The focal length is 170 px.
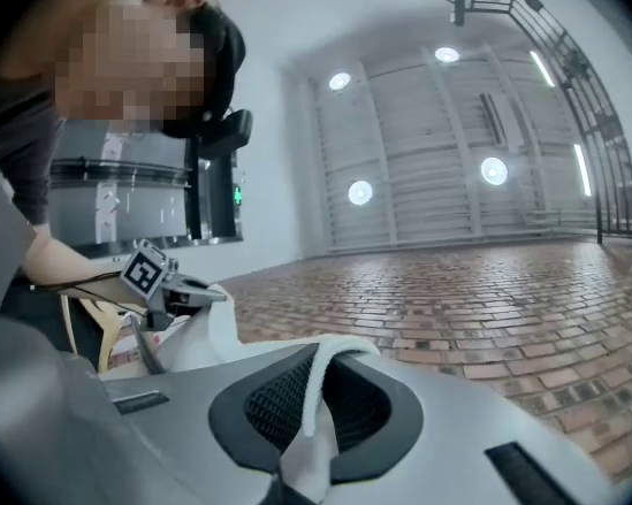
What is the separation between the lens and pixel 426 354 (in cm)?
40.0

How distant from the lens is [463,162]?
2982 millimetres

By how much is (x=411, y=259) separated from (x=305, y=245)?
2736 mm

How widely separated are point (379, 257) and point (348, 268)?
3.198ft

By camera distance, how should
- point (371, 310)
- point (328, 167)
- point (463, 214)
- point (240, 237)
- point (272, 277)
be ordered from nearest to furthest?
point (371, 310) < point (272, 277) < point (240, 237) < point (463, 214) < point (328, 167)

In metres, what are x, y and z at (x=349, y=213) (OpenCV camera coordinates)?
(0.885, -1.048, 4.501)

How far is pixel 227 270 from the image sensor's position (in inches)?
99.34

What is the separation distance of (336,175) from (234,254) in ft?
11.333

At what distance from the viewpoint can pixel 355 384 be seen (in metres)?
0.074

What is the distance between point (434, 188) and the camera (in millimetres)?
3415

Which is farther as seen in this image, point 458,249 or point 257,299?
point 458,249

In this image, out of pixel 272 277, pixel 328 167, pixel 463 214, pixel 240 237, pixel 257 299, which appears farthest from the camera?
pixel 328 167

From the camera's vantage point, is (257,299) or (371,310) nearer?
(371,310)

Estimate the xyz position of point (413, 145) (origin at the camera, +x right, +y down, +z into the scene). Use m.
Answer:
(2.381, -2.657, 3.506)

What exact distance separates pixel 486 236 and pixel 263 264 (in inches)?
181.80

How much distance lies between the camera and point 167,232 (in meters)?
1.930

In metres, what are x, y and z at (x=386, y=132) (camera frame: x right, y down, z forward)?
(1.797, -3.138, 3.790)

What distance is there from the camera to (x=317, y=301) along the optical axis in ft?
3.322

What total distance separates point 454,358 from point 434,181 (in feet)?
14.278

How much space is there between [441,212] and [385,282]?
3.422 meters

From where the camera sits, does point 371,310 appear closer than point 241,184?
Yes

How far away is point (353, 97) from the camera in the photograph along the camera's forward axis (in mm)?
4009

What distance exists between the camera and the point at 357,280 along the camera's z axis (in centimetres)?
141.9
